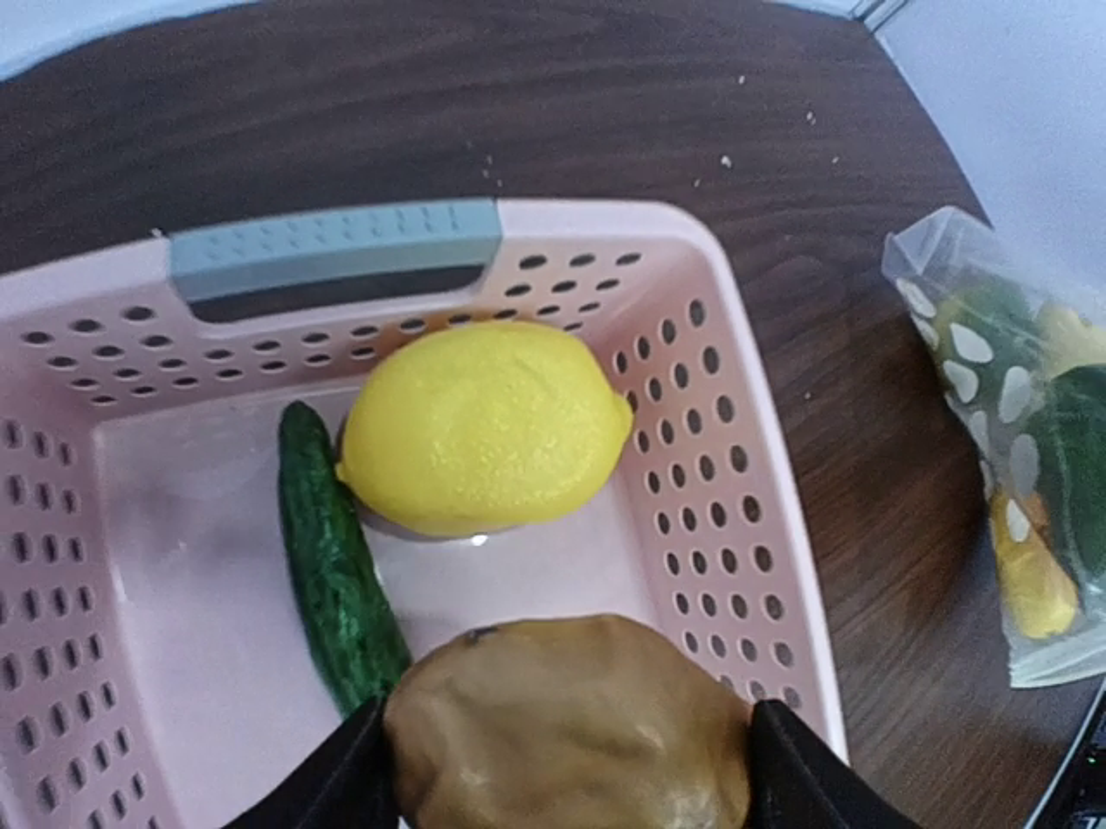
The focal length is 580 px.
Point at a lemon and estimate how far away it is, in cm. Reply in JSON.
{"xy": [489, 427], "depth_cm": 14.9}
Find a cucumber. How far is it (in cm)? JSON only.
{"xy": [358, 648], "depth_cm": 15.0}
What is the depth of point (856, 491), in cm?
27.2
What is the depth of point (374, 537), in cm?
18.5
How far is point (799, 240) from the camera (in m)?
0.296
